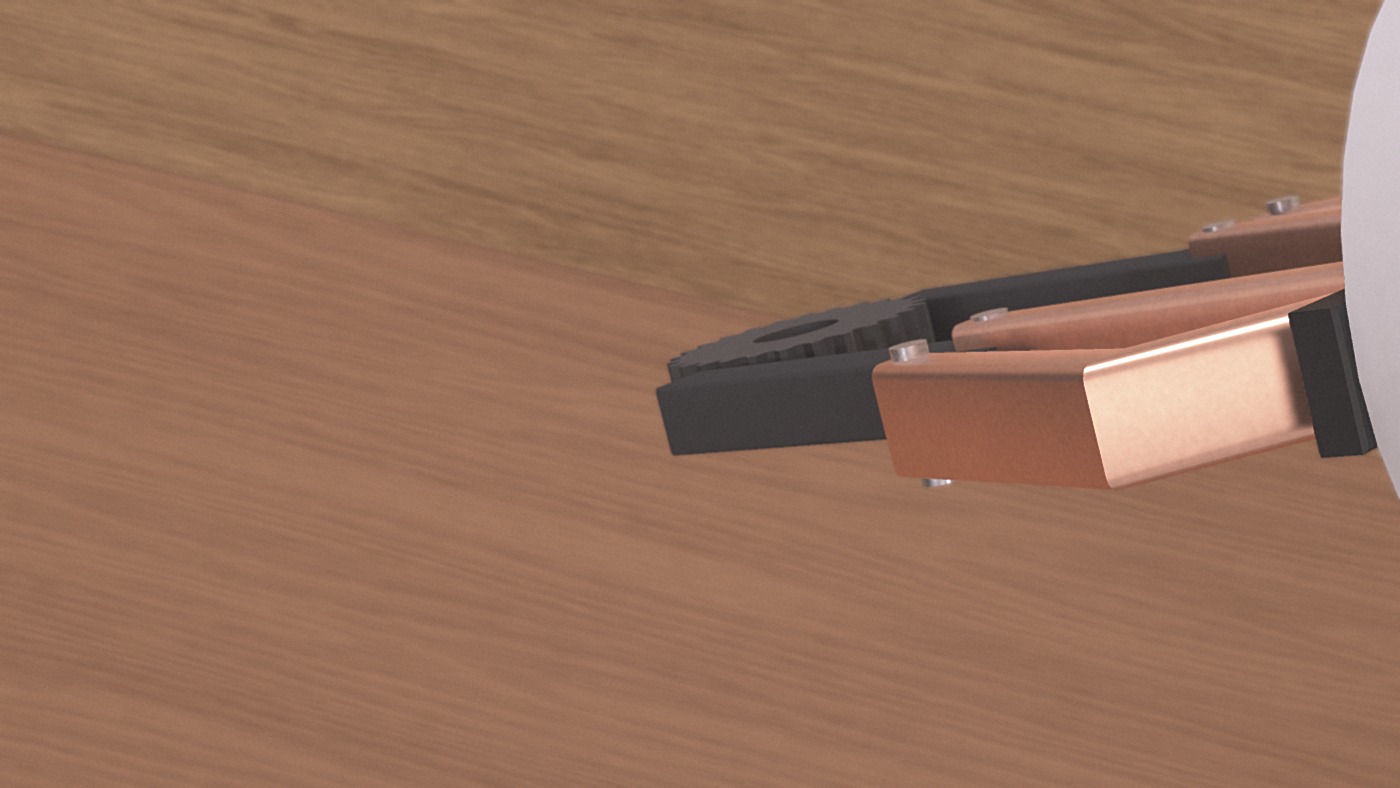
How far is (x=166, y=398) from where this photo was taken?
0.667 meters

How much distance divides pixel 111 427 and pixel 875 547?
0.599ft

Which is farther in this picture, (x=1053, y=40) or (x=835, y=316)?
(x=1053, y=40)

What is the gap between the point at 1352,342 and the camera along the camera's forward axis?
0.912 feet

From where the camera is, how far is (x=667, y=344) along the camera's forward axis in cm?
67.1

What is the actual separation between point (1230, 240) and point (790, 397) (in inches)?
2.39

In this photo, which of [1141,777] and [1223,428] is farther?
[1141,777]

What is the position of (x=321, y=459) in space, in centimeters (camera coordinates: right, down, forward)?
(-8.9, 1.5, 65.9)

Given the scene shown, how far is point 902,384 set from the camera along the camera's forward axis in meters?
0.319

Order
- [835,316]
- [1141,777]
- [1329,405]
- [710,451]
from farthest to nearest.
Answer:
[1141,777]
[835,316]
[710,451]
[1329,405]

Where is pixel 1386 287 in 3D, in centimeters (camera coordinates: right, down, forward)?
(6.7, -1.0, 27.4)

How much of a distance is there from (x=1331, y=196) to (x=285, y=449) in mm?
1201

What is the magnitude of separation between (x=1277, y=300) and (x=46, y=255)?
441 mm

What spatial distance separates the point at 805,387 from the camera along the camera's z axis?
1.156 feet

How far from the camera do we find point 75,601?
0.644 meters

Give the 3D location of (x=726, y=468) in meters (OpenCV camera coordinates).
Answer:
(0.006, 0.017, 0.655)

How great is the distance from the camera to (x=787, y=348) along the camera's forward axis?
0.376 metres

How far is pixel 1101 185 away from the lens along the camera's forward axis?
69.09 inches

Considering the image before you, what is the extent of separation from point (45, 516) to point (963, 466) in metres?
0.388

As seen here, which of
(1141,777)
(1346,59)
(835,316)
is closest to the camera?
(835,316)

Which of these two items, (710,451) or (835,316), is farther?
(835,316)

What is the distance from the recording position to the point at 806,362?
361 mm
